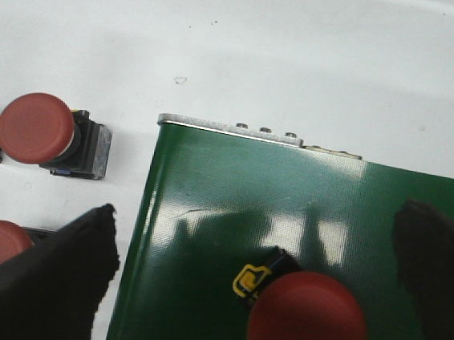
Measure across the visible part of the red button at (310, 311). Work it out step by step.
Actual size: about 4.1 cm
Edges: (251, 311), (361, 311)
Size in pixels = 361 - 251 = 110 px
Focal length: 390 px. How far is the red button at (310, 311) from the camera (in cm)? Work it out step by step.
Distance from the camera = focal length * actual size / size in pixels = 390 * 4.1 / 110 = 14.5 cm
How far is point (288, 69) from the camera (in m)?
0.296
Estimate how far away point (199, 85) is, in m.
0.291
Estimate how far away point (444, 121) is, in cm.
29.0
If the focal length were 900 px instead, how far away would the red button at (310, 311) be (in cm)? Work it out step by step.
Distance from the camera = focal length * actual size / size in pixels = 900 * 4.1 / 110 = 33.5 cm
